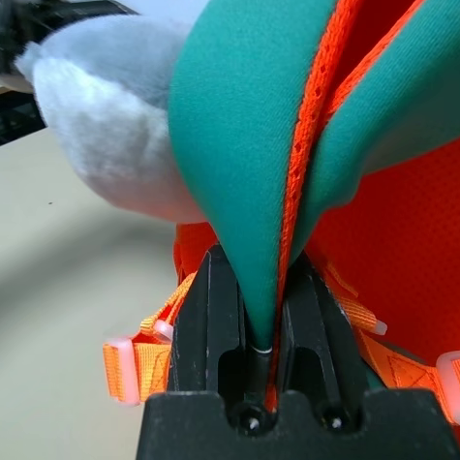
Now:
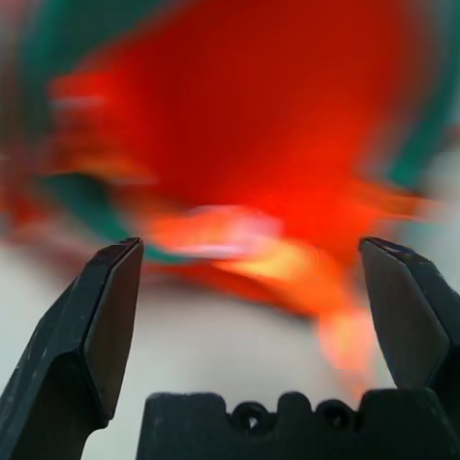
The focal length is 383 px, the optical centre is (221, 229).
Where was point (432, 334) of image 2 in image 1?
on the gripper
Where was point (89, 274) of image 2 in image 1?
on the gripper
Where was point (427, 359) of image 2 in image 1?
on the gripper
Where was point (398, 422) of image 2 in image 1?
on the gripper
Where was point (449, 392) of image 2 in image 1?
on the gripper
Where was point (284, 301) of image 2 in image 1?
out of view
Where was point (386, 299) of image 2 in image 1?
on the gripper
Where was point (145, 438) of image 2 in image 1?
on the gripper
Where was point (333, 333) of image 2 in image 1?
out of view
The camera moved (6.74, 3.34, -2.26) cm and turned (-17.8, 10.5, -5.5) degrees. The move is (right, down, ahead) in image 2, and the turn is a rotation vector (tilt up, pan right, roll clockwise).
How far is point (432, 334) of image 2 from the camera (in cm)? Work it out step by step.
Same point in image 1: it moves with the camera, so can't triangulate
Estimated depth ≈ 8.1 cm
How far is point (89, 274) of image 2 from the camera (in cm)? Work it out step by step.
Same point in image 1: it moves with the camera, so can't triangulate
Estimated depth ≈ 9.7 cm
